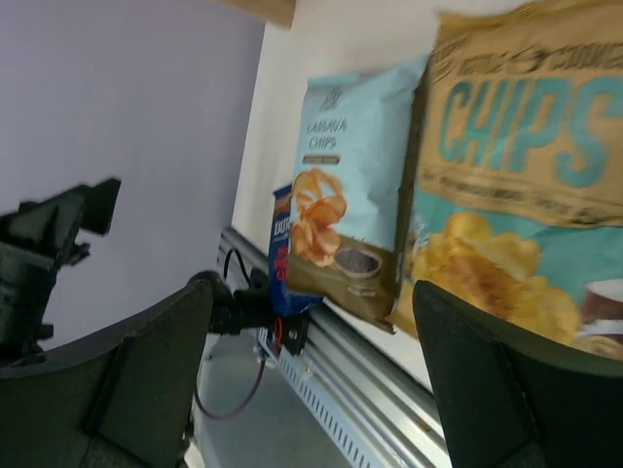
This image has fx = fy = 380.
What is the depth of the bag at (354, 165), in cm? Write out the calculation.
Actual size ≈ 23.3 cm
Edges: (338, 304), (365, 75)
Size in the image = √((365 - 338)² + (304 - 75)²) = 231 px
Distance = focal length × actual size / size in the image = 380 × 23.3 / 231 = 38.3 cm
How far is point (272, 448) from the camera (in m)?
0.612
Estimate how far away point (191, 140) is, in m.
0.771
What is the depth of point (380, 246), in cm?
36.6
